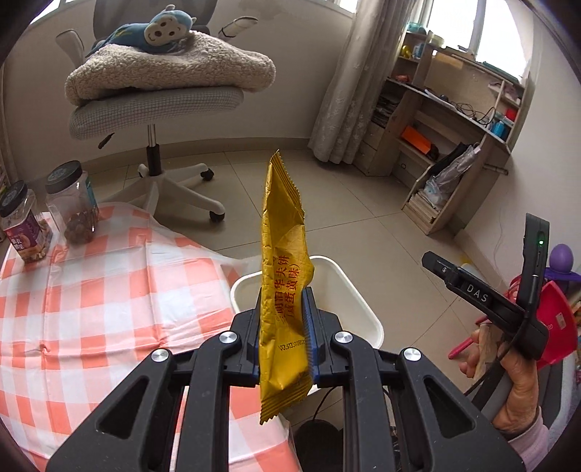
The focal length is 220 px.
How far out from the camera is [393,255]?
0.925 m

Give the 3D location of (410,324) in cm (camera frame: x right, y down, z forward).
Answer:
(45.4, 30.6, 68.4)

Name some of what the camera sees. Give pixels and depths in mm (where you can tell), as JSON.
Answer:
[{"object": "yellow snack wrapper", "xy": [283, 254], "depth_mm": 127}, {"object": "orange-checked cloth", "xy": [91, 291]}, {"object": "office chair", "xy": [156, 94], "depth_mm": 350}, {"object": "white trash bin", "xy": [349, 287], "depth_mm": 414}]

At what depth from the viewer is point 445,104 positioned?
2.458 feet

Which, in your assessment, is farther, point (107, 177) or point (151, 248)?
point (107, 177)

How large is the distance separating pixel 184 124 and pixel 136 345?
3.863 ft

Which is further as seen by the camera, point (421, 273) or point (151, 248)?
point (421, 273)

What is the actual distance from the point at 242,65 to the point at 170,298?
535mm

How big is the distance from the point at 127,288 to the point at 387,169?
5.588 feet

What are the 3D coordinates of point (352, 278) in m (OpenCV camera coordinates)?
(0.244, 0.139, 0.789)

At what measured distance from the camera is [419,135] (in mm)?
1171

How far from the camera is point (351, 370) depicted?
60 millimetres

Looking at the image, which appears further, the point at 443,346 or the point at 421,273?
the point at 421,273

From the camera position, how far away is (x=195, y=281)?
0.354 metres

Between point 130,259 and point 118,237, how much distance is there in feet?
0.238

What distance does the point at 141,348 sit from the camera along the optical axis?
0.814ft

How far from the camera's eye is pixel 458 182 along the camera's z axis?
0.863 meters

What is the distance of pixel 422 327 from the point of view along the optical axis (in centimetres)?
68.3
